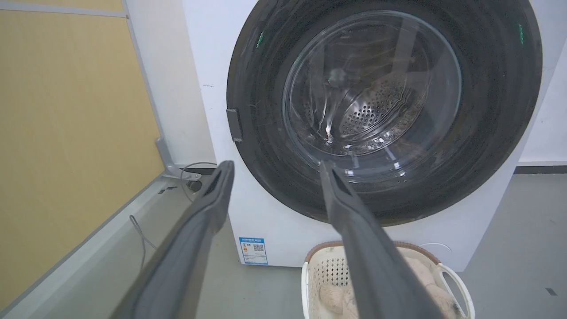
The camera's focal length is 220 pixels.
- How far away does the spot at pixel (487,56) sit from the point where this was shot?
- 30.3 centimetres.
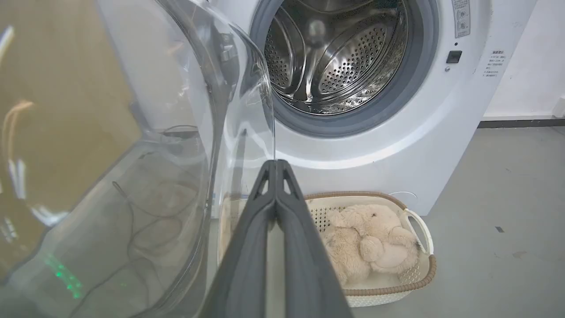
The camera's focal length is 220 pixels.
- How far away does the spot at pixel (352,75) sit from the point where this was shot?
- 72.8 centimetres.
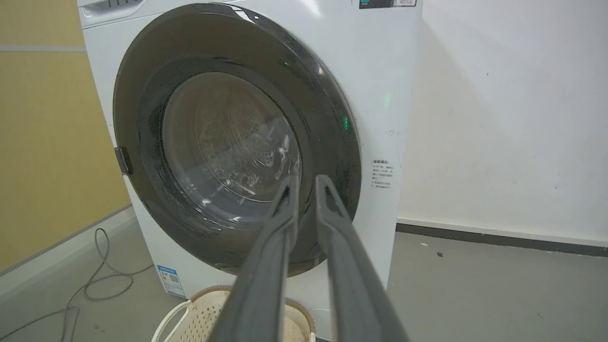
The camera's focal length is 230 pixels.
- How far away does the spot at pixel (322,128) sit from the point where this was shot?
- 32.5 centimetres.
